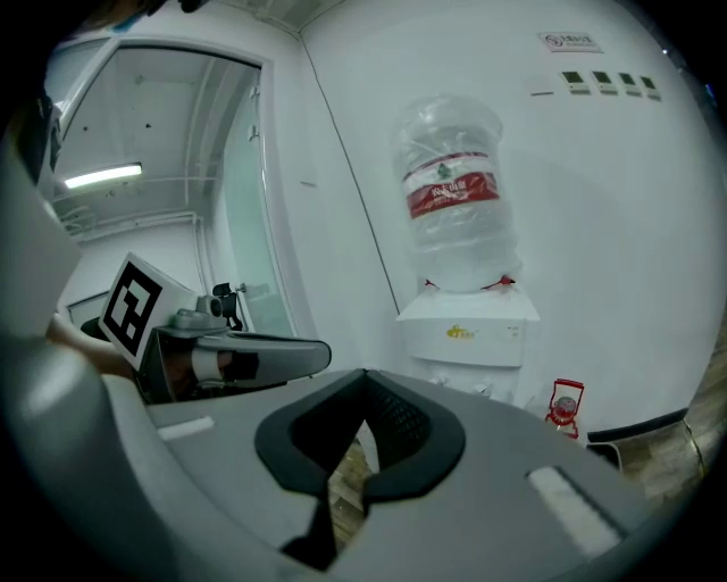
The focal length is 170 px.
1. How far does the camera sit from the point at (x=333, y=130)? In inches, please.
~25 in.
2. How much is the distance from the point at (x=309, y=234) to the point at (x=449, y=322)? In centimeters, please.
~65 cm.
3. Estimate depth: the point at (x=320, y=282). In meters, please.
~0.75 m.
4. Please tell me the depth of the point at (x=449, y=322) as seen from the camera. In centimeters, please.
~31 cm.
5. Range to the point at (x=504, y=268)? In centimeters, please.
~30 cm.
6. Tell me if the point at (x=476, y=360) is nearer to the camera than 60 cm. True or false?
True.
